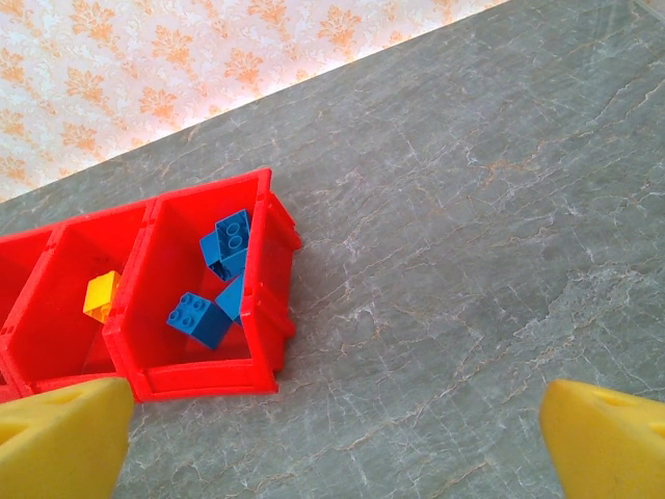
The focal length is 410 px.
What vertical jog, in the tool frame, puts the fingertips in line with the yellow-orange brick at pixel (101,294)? down 15 cm
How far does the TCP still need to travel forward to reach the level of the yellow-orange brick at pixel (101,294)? 27 cm
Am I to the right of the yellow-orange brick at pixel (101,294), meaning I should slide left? yes
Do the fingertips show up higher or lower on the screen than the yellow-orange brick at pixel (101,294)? lower
